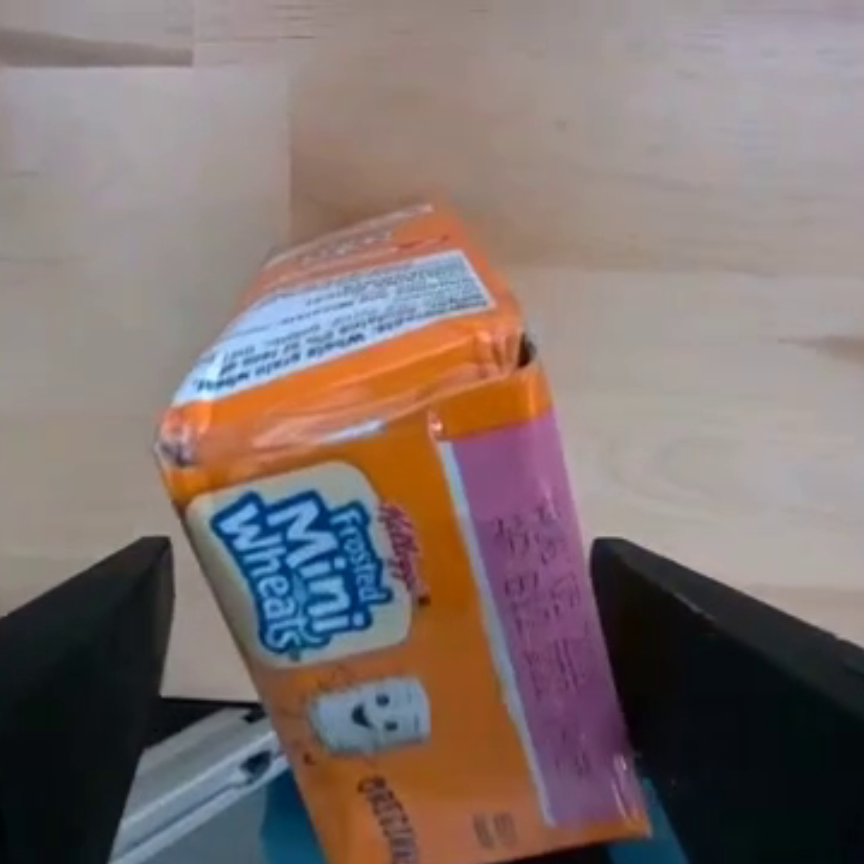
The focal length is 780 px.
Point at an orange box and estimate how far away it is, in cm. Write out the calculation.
Position in the image: (359, 448)
Endpoints: (214, 591), (573, 510)
Size in pixels = √((573 − 214)² + (591 − 510)²) = 368 px
Actual size ≈ 4.0 cm
Depth = focal length × actual size / size in pixels = 780 × 4.0 / 368 = 8.5 cm
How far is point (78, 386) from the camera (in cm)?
21.8
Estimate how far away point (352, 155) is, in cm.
18.6
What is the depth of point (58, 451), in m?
0.227
